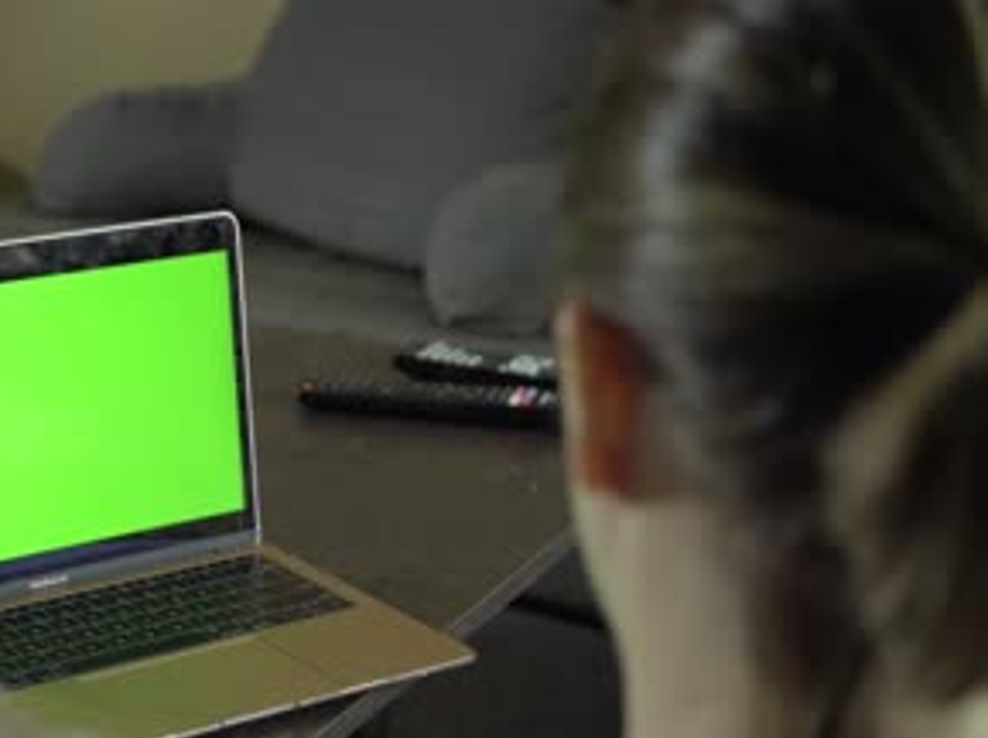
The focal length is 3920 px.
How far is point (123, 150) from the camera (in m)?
3.616
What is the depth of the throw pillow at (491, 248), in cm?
321.5
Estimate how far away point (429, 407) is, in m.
2.535
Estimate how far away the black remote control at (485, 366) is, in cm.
259.8
